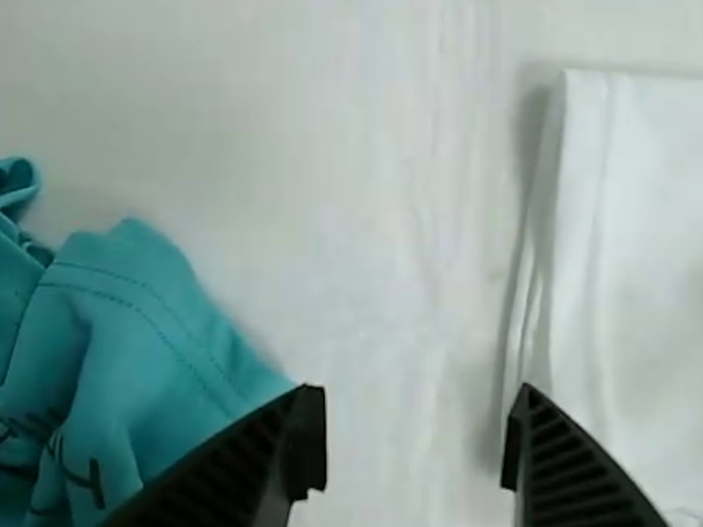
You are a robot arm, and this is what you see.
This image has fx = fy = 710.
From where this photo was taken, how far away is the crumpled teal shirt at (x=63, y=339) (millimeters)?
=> roughly 198 mm
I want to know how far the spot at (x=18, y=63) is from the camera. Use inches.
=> roughly 8.6 in
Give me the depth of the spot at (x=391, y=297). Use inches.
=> roughly 8.6 in
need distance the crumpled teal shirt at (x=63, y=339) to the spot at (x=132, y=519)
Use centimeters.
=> roughly 11.8 cm
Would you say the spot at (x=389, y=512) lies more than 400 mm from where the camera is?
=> no
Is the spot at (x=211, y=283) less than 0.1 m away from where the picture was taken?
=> no
